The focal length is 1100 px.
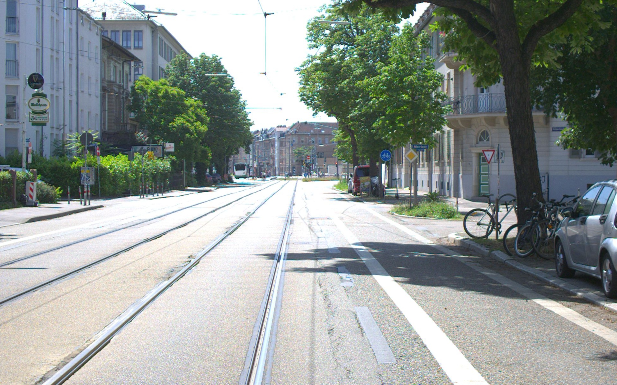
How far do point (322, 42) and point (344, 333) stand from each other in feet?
195

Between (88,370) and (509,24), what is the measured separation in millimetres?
14879

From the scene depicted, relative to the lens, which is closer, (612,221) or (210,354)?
(210,354)

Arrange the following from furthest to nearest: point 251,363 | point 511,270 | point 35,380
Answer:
point 511,270, point 251,363, point 35,380

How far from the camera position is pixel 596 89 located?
36192mm

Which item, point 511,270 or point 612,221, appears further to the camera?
point 511,270

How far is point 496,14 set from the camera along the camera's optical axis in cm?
2145

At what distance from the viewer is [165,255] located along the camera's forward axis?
1865 cm

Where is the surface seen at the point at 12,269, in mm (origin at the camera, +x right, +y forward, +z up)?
(-4247, 15919, -1158)

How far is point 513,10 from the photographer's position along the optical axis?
21137mm

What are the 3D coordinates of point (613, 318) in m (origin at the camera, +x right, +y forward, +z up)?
(3.24, 11.61, -1.36)

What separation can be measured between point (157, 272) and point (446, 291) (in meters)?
4.32

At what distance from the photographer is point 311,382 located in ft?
25.5

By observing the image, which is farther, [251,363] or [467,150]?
[467,150]

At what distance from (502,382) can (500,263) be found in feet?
34.7

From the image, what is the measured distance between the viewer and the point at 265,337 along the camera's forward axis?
987cm

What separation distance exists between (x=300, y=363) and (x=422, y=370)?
956mm

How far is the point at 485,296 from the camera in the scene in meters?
13.2

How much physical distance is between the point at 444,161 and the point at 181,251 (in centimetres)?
5191

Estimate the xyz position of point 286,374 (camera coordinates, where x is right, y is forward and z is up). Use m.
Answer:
(-0.15, 8.05, -1.35)

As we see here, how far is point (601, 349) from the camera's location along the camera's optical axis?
30.9 ft

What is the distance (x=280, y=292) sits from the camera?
45.0ft

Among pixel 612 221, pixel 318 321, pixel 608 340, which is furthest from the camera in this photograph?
pixel 612 221
